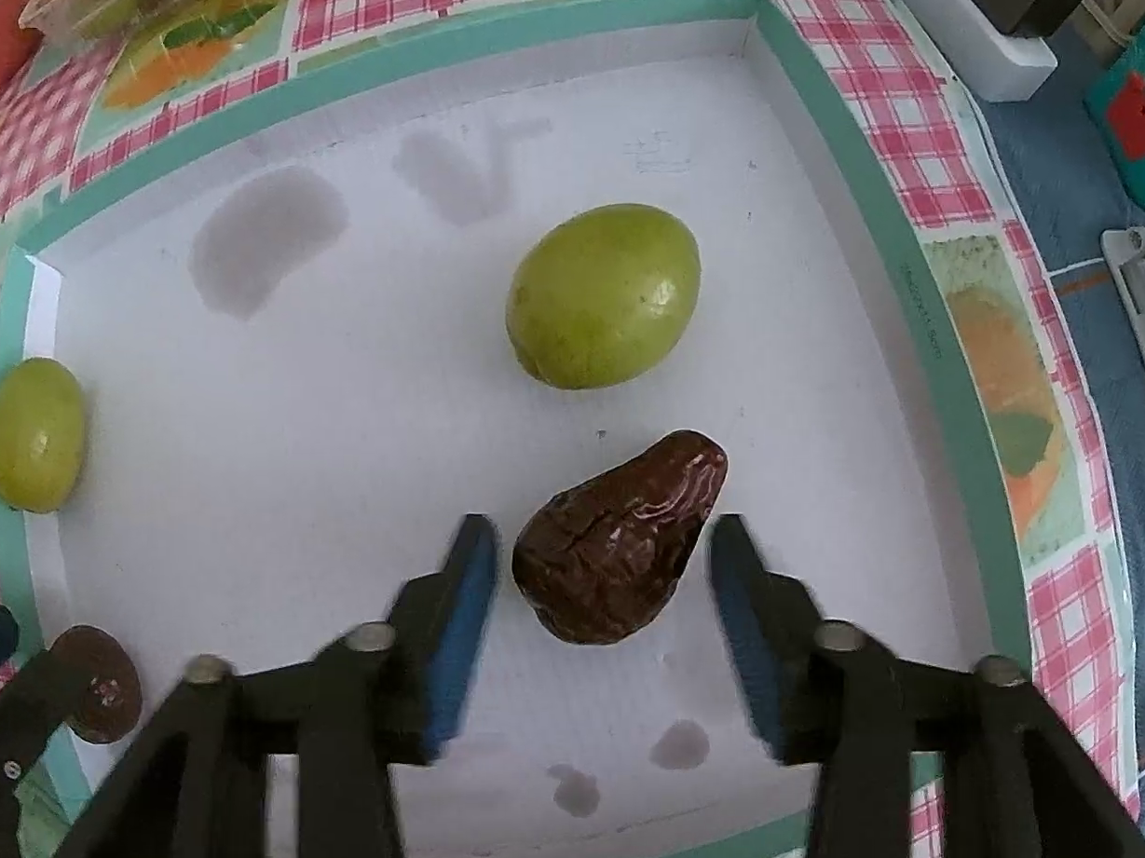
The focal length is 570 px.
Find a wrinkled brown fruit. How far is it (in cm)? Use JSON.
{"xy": [620, 545], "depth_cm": 11.0}
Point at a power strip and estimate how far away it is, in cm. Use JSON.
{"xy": [956, 14], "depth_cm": 17.6}
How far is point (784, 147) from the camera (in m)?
0.167
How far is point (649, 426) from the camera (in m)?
0.145
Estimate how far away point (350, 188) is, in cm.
16.0
